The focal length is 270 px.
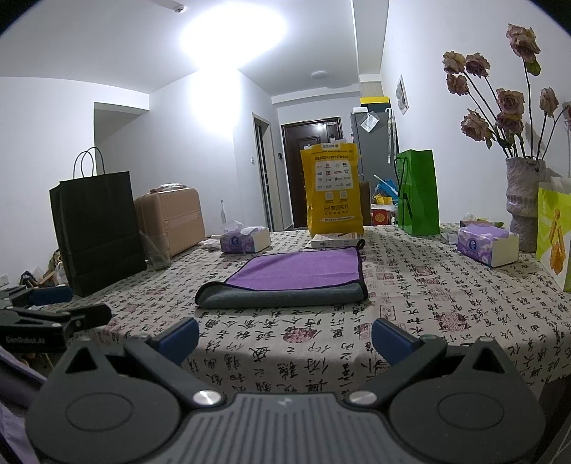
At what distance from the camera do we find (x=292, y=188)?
5.178 meters

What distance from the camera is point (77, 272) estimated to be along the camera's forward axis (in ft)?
1.815

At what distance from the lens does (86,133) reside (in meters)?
2.162

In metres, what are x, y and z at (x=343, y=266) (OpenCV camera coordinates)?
(0.123, 0.020, 0.568)

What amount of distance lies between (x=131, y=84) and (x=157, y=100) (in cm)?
52.0

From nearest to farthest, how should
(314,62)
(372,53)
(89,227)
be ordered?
(89,227), (372,53), (314,62)

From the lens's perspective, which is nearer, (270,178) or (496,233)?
(496,233)

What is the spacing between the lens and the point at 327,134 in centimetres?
469.0

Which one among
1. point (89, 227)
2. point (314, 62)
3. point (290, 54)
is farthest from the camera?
point (314, 62)

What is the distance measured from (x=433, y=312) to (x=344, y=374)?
0.540 feet

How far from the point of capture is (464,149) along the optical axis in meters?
1.035

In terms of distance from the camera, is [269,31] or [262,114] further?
[262,114]

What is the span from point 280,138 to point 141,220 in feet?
15.252

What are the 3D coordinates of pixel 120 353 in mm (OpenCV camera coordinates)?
(-57, 33, 74)

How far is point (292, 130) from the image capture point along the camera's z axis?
4840 mm

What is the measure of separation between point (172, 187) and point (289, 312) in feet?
2.421

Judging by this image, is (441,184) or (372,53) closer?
(441,184)

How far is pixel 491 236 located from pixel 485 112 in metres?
0.709

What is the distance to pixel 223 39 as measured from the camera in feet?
7.176

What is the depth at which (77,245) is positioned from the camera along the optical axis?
1.812 ft

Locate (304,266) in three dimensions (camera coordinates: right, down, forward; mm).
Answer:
(40, 21, 602)

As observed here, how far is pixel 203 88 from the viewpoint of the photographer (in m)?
2.890

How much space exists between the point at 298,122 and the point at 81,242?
499.0cm
